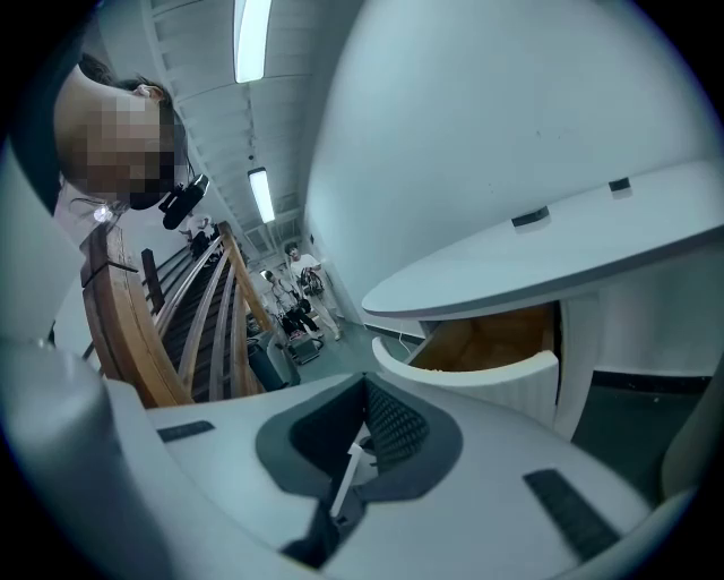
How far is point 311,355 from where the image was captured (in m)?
2.477

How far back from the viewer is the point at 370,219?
1.292 meters

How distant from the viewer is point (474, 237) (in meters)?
0.473

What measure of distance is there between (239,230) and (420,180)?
3108 millimetres

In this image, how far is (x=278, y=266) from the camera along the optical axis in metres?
3.974

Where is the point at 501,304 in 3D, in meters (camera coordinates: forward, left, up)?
(0.108, -0.104, -0.011)

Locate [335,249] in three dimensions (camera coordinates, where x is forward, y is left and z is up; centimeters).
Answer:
(228.0, 38.9, 54.6)

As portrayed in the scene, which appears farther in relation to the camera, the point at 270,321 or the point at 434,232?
the point at 270,321

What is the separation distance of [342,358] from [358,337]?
487mm

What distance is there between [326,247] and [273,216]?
1070 millimetres

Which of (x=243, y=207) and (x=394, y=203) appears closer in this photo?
(x=394, y=203)

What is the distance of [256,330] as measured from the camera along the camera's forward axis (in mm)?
2066

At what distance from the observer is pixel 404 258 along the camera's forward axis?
117.6 centimetres

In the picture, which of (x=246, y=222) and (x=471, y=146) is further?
(x=246, y=222)

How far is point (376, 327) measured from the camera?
2.288 meters

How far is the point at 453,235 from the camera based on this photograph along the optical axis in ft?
2.509

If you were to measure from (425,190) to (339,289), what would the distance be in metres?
2.379

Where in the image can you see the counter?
(544, 255)
